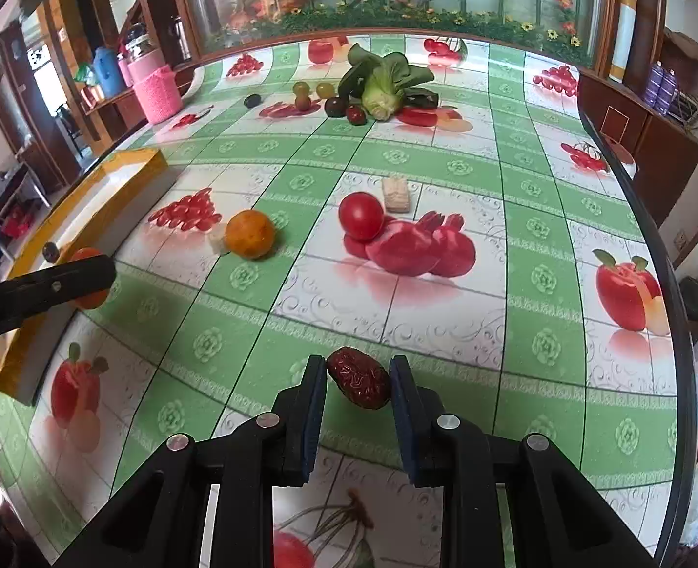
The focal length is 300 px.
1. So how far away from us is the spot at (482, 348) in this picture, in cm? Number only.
14.5
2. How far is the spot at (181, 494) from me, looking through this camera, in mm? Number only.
47
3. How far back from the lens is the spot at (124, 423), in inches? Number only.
5.2
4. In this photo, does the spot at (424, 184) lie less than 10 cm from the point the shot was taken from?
Nope.
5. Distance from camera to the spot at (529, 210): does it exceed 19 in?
Nope.
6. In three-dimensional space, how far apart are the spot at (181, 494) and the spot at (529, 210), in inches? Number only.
10.2
